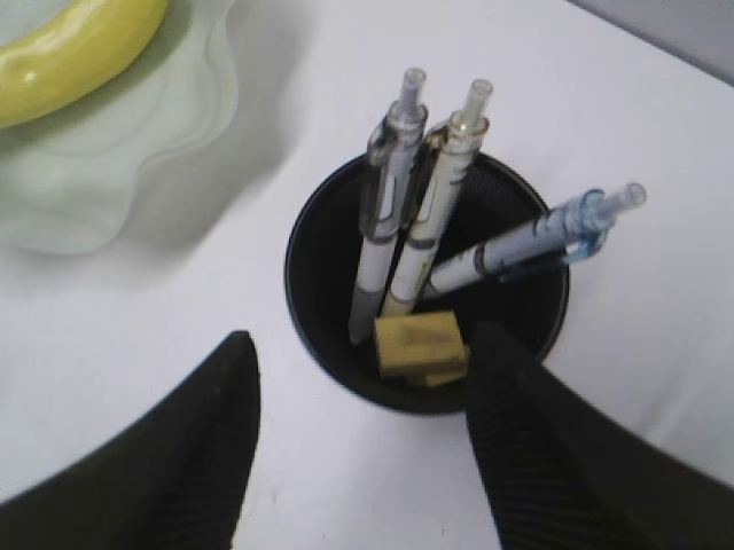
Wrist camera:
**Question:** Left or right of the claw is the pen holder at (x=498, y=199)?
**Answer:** Right.

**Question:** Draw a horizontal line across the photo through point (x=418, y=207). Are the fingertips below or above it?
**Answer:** Below.

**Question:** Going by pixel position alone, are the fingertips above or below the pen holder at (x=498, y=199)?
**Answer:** Below.

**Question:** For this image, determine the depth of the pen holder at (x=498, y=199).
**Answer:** 0.182 m.

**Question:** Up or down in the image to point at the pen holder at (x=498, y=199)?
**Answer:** Up.

